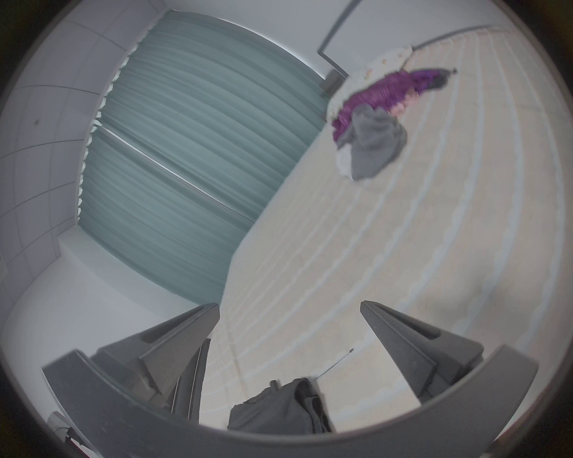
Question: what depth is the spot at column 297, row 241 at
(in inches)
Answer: 19.6 in from the camera.

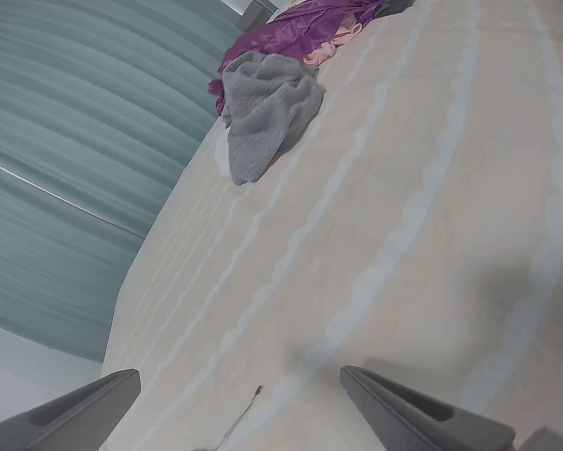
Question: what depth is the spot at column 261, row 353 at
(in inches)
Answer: 5.9 in from the camera.

